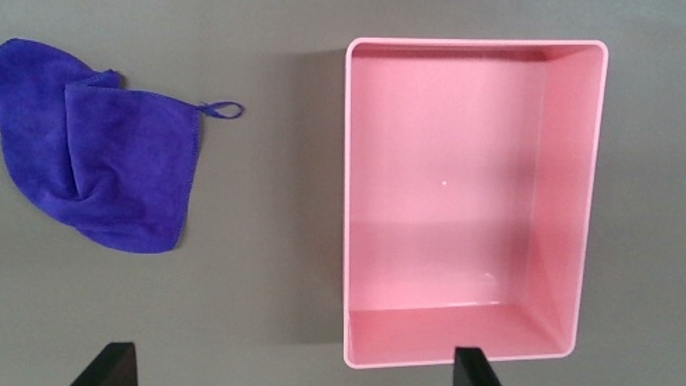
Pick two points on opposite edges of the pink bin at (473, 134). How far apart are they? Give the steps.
Actual size ≈ 24.6 cm
Opposite edges: (345, 202), (589, 205)
Size in the image = √((589 − 345)² + (205 − 202)²) = 244 px
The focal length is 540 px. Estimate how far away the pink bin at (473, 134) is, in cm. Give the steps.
Distance = focal length × actual size / size in the image = 540 × 24.6 / 244 = 54.4 cm
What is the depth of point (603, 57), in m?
0.483
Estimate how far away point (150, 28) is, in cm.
54.1
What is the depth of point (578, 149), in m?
0.526
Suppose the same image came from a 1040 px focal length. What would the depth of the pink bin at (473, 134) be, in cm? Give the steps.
Distance = focal length × actual size / size in the image = 1040 × 24.6 / 244 = 104.9 cm
